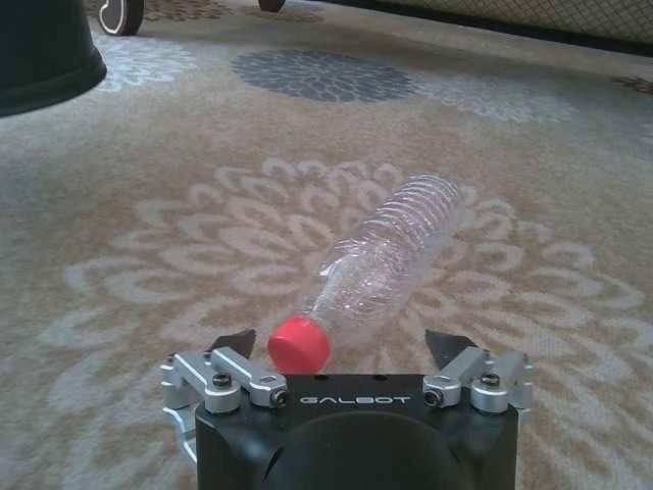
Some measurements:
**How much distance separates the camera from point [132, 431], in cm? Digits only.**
20.4

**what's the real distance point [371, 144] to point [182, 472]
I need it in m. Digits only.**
0.445

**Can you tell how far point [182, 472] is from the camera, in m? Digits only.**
0.191

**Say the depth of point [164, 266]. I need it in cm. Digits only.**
30.5

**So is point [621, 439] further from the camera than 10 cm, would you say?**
Yes

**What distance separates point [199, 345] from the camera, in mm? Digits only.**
250

